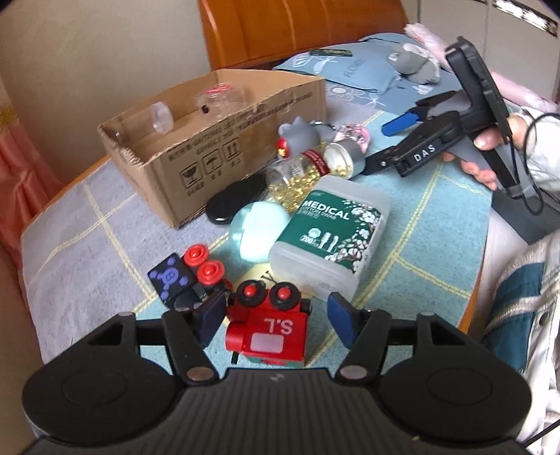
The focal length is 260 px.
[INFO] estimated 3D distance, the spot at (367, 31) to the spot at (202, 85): 136.2 centimetres
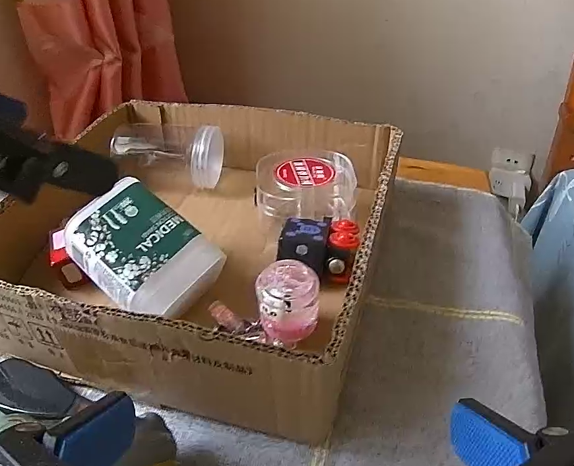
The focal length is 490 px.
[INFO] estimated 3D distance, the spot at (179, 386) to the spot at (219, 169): 23.1 centimetres
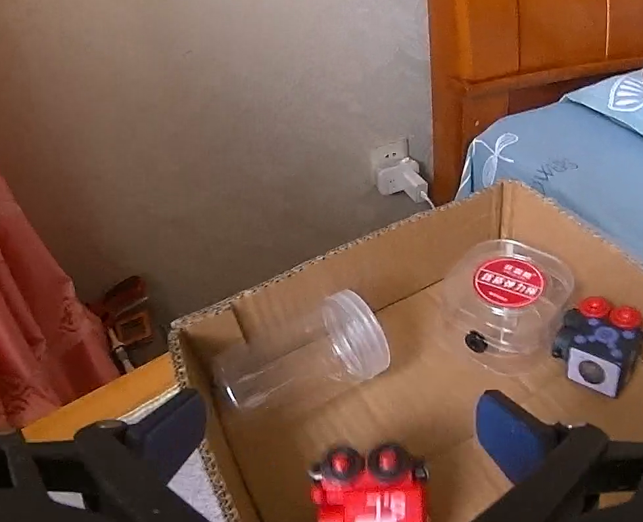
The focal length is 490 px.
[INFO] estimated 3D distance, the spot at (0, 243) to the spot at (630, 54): 114.3 centimetres
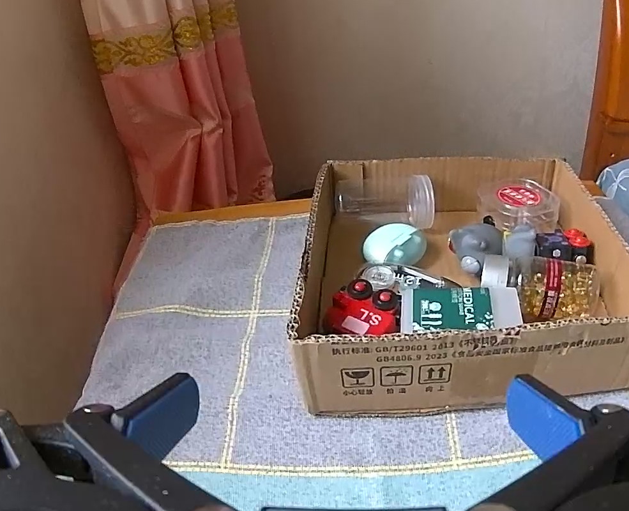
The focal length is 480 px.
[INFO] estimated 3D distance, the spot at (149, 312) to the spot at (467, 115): 82.9 centimetres
